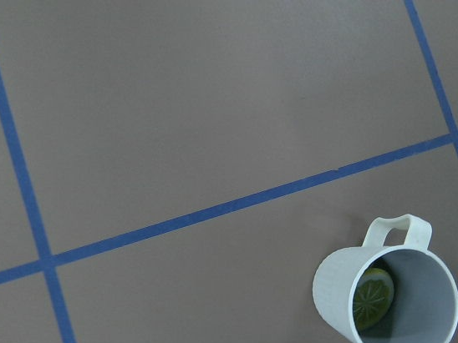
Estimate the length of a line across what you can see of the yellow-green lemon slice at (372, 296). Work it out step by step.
Physical span ≈ 5.9 cm
Edge pixels: (361, 331), (382, 270)
Apparent span = √((382 - 361)² + (331 - 270)²) = 65 px
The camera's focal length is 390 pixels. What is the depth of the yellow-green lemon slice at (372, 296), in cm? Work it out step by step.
Distance from the camera = focal length · physical span / apparent span = 390 · 5.9 / 65 = 35.4 cm
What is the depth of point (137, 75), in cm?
35.4
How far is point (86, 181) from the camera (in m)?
0.338
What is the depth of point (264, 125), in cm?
36.8
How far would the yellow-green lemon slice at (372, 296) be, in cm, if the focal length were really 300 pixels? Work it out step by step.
Distance from the camera = focal length · physical span / apparent span = 300 · 5.9 / 65 = 27.2 cm
